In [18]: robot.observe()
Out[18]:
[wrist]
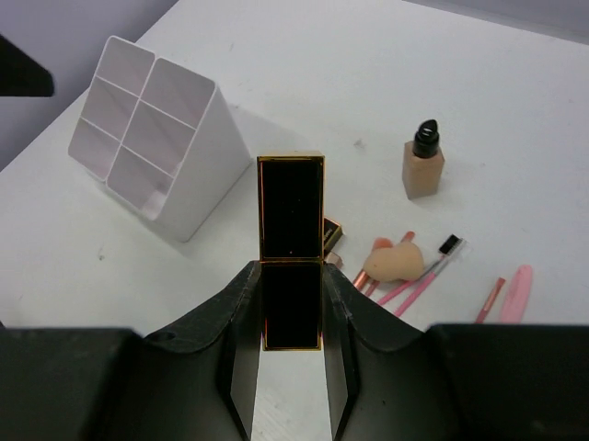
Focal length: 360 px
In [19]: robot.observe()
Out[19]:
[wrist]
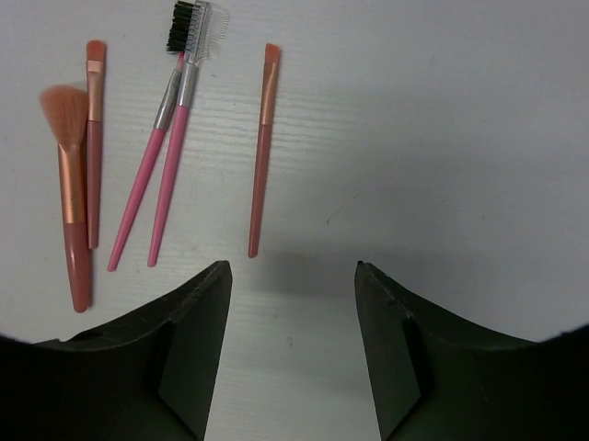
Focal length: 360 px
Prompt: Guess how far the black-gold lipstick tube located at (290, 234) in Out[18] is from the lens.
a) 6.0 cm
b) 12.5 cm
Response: b

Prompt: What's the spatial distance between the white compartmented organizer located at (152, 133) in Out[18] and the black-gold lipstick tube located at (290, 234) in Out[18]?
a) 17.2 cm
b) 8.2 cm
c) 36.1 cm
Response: c

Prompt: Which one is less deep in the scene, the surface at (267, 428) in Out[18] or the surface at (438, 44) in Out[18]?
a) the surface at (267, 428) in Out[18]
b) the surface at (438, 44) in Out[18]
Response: a

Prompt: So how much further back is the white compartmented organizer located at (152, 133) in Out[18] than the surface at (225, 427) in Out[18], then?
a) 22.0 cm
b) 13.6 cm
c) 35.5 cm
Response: c

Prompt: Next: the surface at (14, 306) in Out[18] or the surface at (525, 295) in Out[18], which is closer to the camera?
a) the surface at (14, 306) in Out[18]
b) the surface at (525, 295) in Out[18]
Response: b

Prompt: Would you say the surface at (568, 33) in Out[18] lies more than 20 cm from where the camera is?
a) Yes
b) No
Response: a

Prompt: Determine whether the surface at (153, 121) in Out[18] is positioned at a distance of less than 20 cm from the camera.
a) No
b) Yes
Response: a

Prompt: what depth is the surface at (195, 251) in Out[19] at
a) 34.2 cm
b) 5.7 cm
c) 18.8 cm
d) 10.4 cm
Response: c

